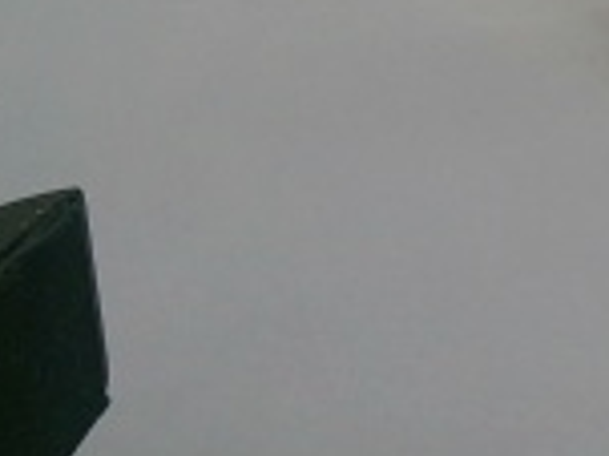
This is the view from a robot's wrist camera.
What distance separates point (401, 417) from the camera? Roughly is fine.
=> Somewhere near 0.19 meters.
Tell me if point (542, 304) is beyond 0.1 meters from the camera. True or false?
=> true
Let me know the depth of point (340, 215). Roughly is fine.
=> 0.25 meters.
